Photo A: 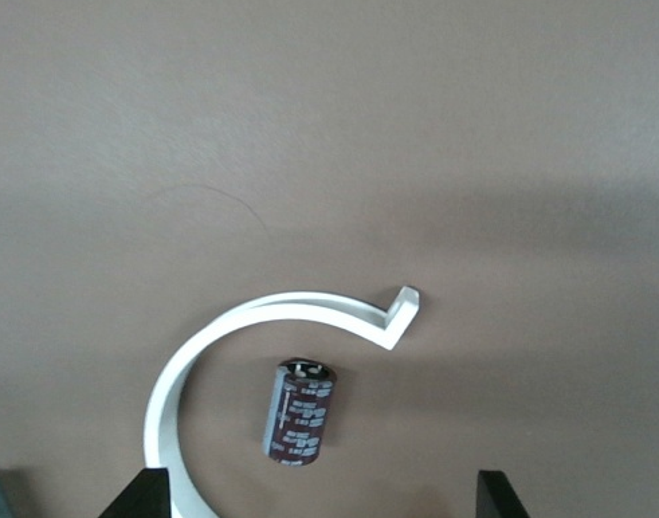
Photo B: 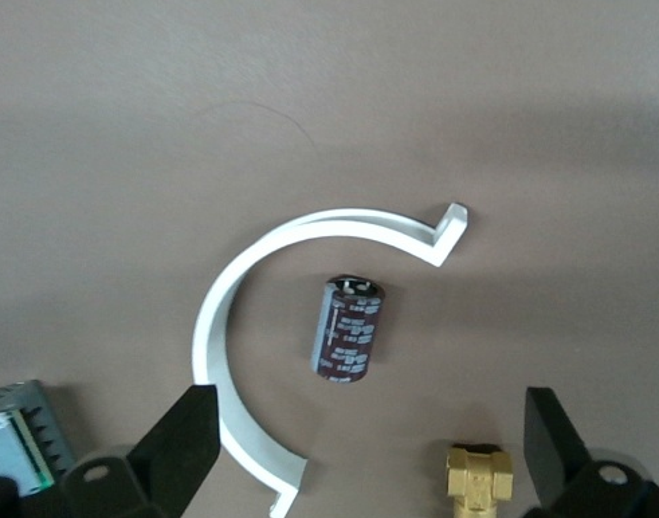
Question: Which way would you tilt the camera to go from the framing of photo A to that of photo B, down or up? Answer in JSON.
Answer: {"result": "down"}

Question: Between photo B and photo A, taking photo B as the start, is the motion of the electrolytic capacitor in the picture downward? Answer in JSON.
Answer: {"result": "yes"}

